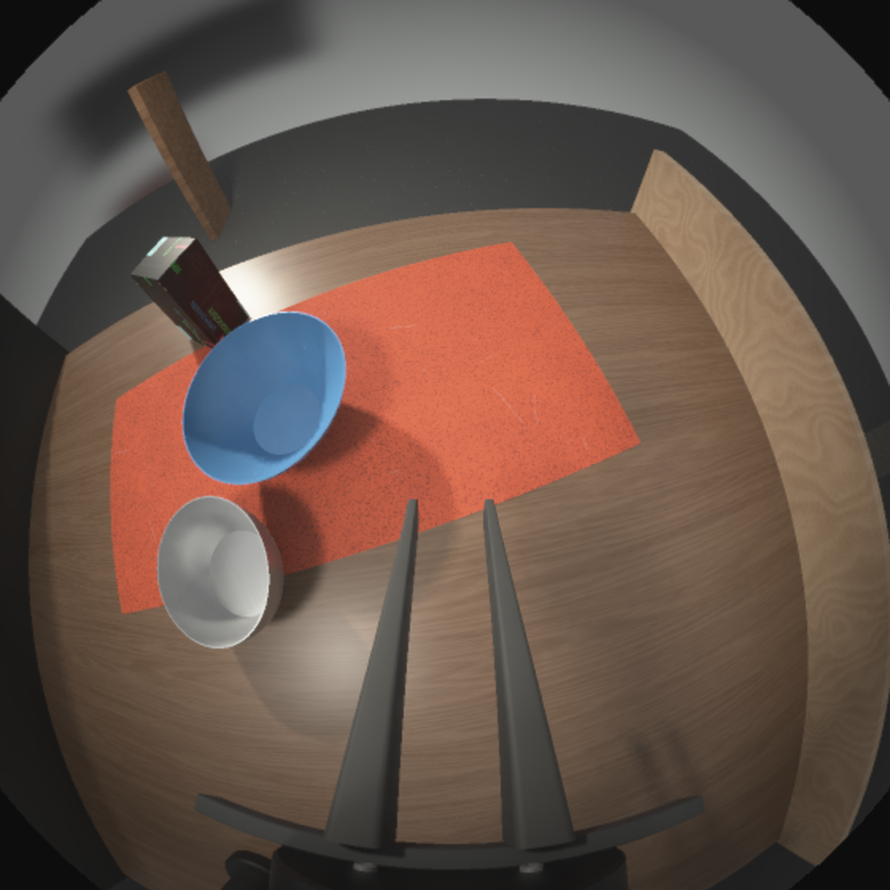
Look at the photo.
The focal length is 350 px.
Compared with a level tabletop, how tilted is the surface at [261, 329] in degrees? 64
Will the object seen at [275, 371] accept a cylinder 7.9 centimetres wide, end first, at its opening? Yes
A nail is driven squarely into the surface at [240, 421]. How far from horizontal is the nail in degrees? 41
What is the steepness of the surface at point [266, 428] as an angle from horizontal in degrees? 0
